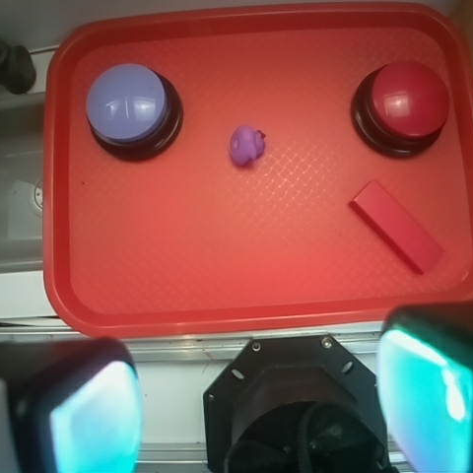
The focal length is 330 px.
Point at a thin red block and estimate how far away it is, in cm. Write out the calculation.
Location: (397, 226)
Opposite edges: (361, 191), (434, 265)
Apparent size = sqrt((434 - 361)**2 + (265 - 191)**2) = 104 px
True size ~ 9.2 cm
Distance = focal length * true size / apparent size = 330 * 9.2 / 104 = 29.2 cm
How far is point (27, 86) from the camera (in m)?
0.287
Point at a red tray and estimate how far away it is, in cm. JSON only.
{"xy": [260, 286], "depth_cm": 28.3}
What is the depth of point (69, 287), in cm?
28.4
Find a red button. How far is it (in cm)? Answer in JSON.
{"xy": [400, 105], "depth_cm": 27.4}
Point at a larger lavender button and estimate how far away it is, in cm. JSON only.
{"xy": [132, 107], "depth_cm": 25.8}
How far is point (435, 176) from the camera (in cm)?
29.6
